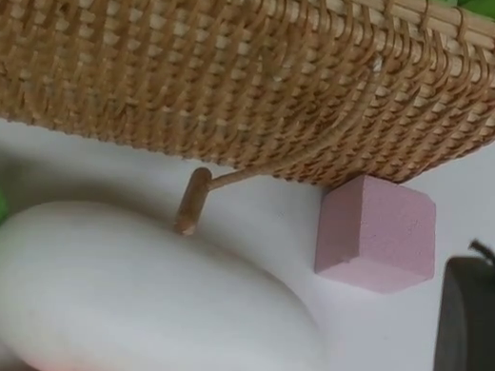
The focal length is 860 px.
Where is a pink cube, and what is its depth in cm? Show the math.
Pixel: (378, 232)
Opposite edges: (317, 230), (435, 239)
Span in the image = √((435 − 317)² + (239 − 230)²) = 118 px
True span ≈ 4.8 cm
Depth = focal length × true span / span in the image = 860 × 4.8 / 118 = 35.0 cm
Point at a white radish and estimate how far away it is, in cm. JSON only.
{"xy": [145, 310], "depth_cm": 27.0}
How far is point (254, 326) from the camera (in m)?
0.286
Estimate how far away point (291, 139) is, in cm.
32.6
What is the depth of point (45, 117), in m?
0.321
